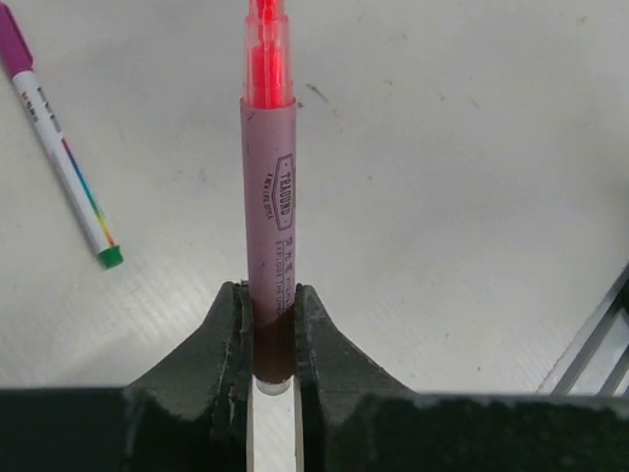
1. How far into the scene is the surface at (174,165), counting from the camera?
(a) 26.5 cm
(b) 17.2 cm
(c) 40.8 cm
(a) 26.5 cm
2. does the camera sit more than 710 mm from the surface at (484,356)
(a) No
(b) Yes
(a) No
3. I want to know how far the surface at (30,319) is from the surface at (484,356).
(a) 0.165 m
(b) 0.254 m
(b) 0.254 m
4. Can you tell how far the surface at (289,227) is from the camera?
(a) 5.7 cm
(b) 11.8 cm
(b) 11.8 cm
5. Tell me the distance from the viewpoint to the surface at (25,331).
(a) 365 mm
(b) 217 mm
(b) 217 mm
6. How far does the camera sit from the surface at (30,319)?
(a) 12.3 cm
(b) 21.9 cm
(b) 21.9 cm
